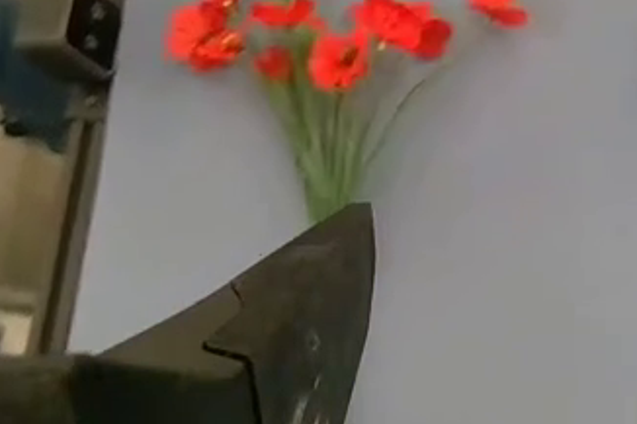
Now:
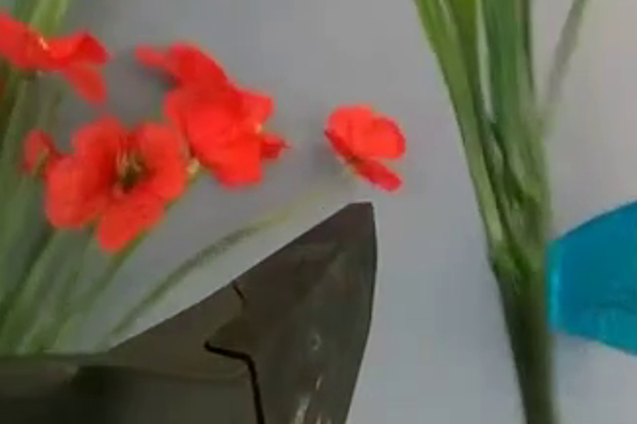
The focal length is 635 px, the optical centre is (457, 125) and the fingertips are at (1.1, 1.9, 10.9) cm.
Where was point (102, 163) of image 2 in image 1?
[330, 55]
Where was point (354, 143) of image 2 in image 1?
[486, 2]
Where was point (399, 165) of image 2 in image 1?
[522, 1]
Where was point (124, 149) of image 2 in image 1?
[340, 47]
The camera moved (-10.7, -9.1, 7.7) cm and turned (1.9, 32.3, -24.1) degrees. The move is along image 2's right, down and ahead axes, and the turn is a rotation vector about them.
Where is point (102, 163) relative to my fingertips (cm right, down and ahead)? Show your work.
In image 1: (330, 55)
Lens distortion: small
Without the rotation = (330, 55) rotated by (-1.9, -32.3, 24.1) degrees = (-74, -95)
Disparity in y = -95 - 163 = -258 px
Pixels from centre = -95 - 125 = -220 px
Depth = (focal length * move down - pixels from centre * move ahead) / disparity = (635 * (-9.1) - (-220) * 7.7) / (-258) = (-5778.5 - (-1694)) / (-258) = -4084.5 / (-258) = 15.8 cm
Right of the camera = (x - centre x) * depth / focal length = (102 - 457) * 15.8 / 635 = -8.8 cm
Down from the camera = (y - centre y) * depth / focal length = (163 - 125) * 15.8 / 635 = 0.9 cm
Offset = (right, down, depth) - fingertips = (-8.8, 0.9, 15.8) - (1.1, 1.9, 10.9) = (-9.9, -1.0, 4.9) cm
Between the fingers? no
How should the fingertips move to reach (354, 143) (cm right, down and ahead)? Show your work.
In image 1: (486, 2)
Lens distortion: small
Without the rotation = (486, 2) rotated by (-1.9, -32.3, 24.1) degrees = (162, -46)
Disparity in x = 162 - 354 = -192 px
Pixels from centre = 162 - 457 = -295 px
Depth = (focal length * move right - pixels from centre * move ahead) / disparity = (635 * (-10.7) - (-295) * 7.7) / (-192) = (-6794.5 - (-2271.5)) / (-192) = -4523 / (-192) = 23.6 cm
Right of the camera = (x - centre x) * depth / focal length = (354 - 457) * 23.6 / 635 = -3.8 cm
Down from the camera = (y - centre y) * depth / focal length = (143 - 125) * 23.6 / 635 = 0.7 cm
Offset = (right, down, depth) - fingertips = (-3.8, 0.7, 23.6) - (1.1, 1.9, 10.9) = (-4.9, -1.2, 12.7) cm
Between the fingers? no
